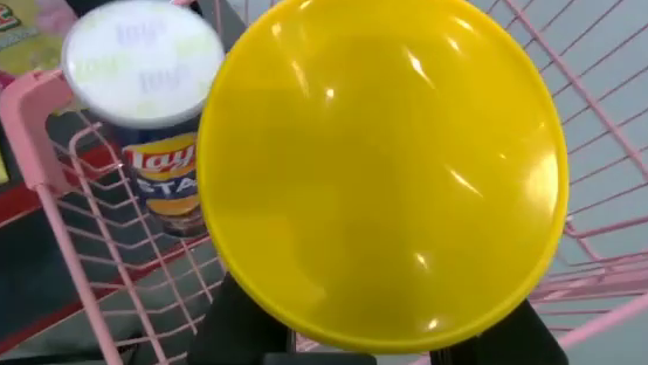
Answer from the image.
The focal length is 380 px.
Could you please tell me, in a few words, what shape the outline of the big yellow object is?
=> Round, like a circle
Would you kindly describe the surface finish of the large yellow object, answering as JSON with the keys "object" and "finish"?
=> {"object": "large yellow object", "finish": "smooth and glossy"}
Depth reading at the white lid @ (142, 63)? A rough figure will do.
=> Depth: 19cm.
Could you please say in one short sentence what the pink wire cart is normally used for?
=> It is normally used for holding and carrying shopping items.
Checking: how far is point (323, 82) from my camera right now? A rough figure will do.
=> The depth is 8cm.
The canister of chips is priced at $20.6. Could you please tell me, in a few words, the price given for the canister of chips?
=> $20.6
